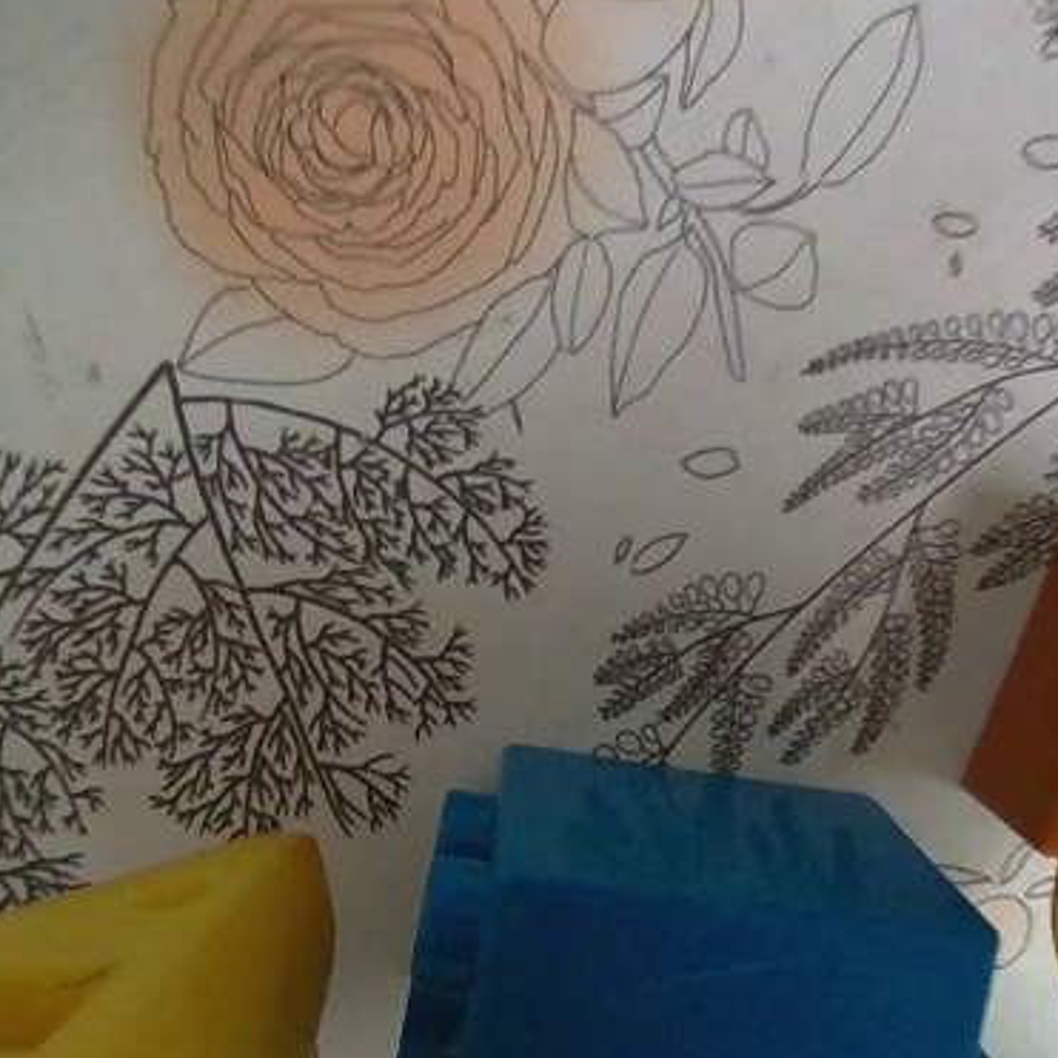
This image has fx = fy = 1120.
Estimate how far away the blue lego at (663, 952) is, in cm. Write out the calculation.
True size ≈ 4.3 cm
Edges: (414, 952), (993, 952)
Size in the image = 993 − 414 = 579 px
Depth = focal length × true size / size in the image = 1120 × 4.3 / 579 = 8.3 cm
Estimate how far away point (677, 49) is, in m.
0.108
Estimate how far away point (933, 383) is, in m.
0.113
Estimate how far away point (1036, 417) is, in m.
0.115
